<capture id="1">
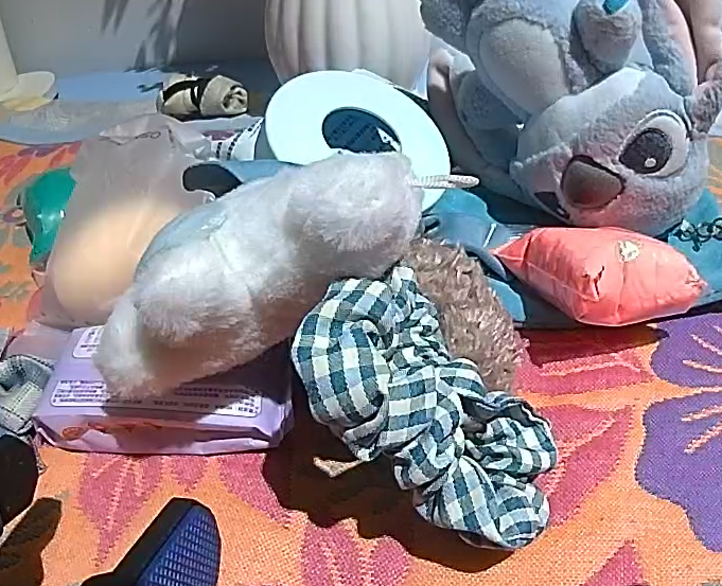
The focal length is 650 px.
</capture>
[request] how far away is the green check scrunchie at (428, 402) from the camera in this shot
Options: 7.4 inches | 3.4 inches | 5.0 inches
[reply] 5.0 inches
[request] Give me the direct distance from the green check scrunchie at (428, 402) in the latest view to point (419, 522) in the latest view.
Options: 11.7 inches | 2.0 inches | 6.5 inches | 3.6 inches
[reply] 2.0 inches
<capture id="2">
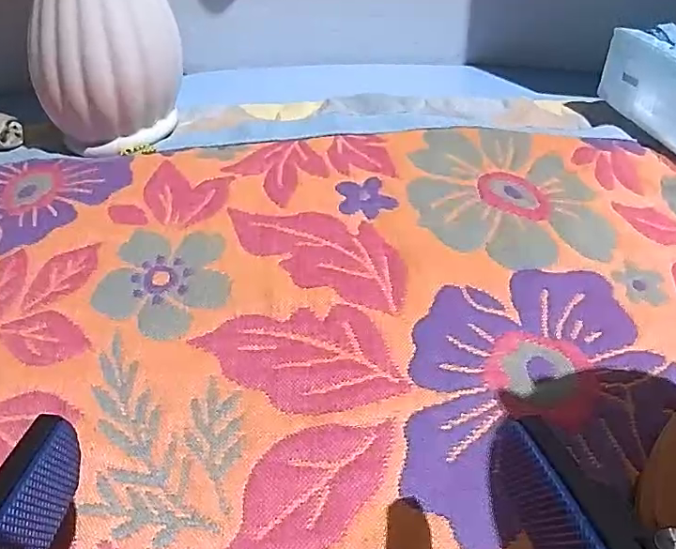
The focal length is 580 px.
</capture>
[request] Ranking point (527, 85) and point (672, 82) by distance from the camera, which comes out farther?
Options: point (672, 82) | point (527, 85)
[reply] point (527, 85)
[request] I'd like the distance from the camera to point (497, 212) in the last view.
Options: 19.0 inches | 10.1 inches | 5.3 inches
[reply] 10.1 inches
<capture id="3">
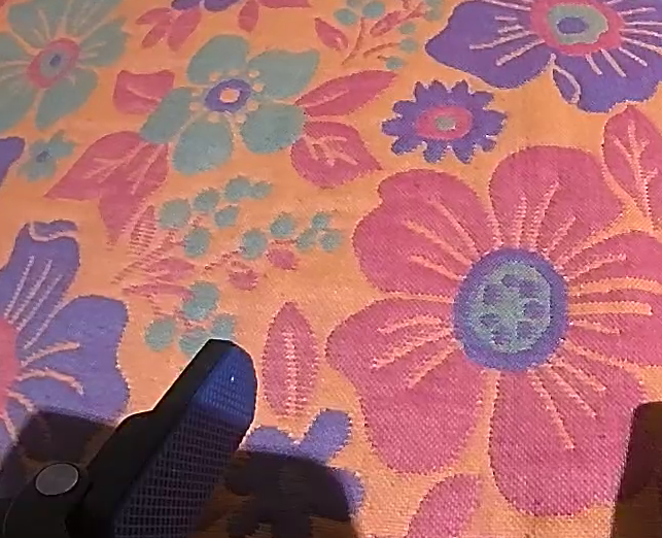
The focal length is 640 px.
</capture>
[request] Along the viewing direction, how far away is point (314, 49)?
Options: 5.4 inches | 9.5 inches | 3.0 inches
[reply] 9.5 inches
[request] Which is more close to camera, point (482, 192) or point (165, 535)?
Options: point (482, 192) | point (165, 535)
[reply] point (165, 535)
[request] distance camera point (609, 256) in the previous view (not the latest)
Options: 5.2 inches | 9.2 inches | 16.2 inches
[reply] 9.2 inches
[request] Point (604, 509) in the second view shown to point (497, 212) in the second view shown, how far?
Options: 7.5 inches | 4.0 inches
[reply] 7.5 inches
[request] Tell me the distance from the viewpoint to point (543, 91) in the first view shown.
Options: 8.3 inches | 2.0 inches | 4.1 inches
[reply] 8.3 inches
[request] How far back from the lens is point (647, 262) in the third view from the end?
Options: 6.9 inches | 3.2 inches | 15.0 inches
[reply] 6.9 inches
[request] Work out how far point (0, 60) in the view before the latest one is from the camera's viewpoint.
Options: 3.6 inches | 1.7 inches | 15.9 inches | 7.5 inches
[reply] 15.9 inches
